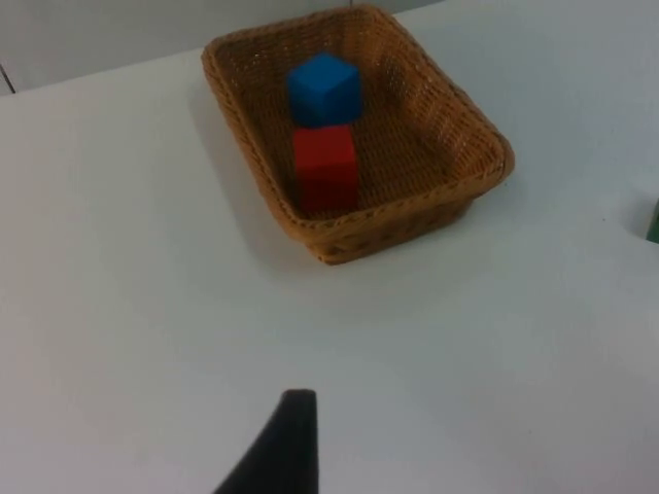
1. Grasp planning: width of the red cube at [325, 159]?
4.9 centimetres
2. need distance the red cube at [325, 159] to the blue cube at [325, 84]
roughly 10.0 centimetres
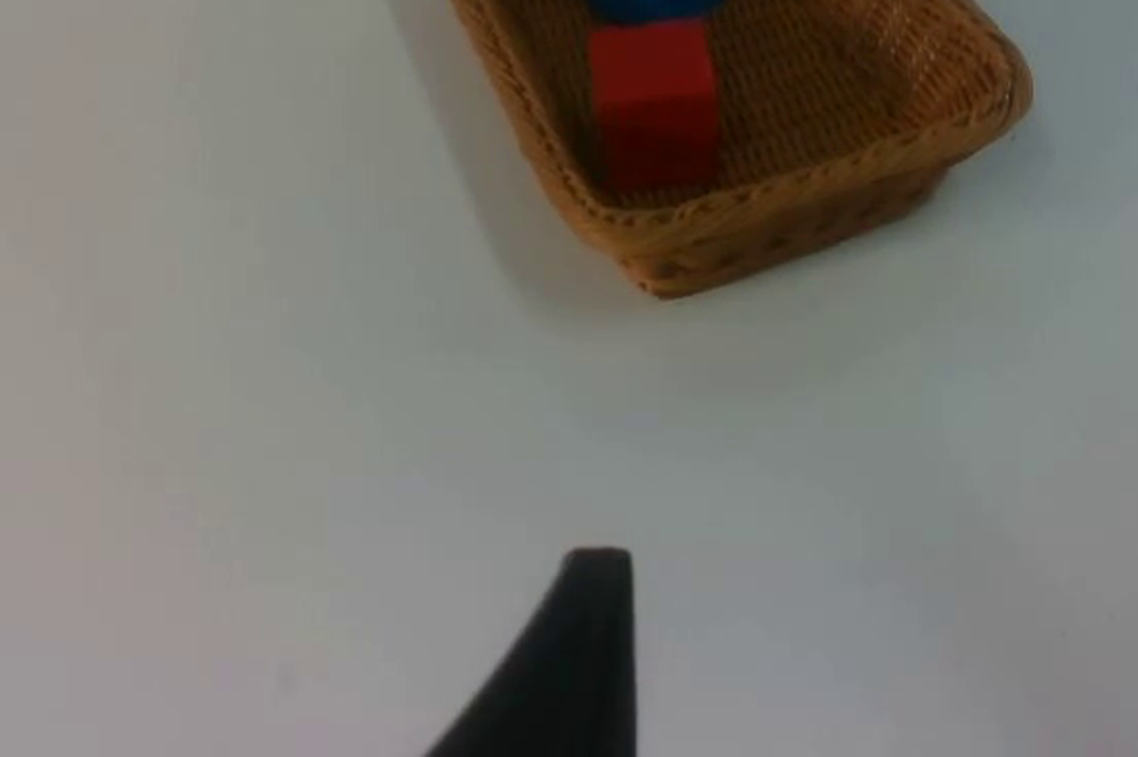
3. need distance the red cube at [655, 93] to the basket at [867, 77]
roughly 12.3 centimetres
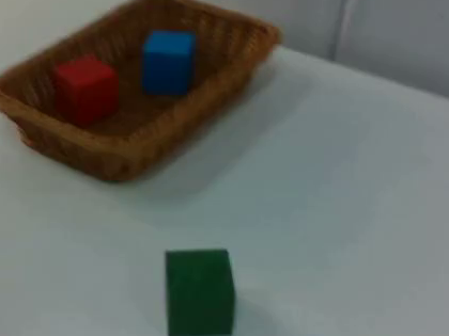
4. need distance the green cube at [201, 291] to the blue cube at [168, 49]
roughly 33.1 centimetres
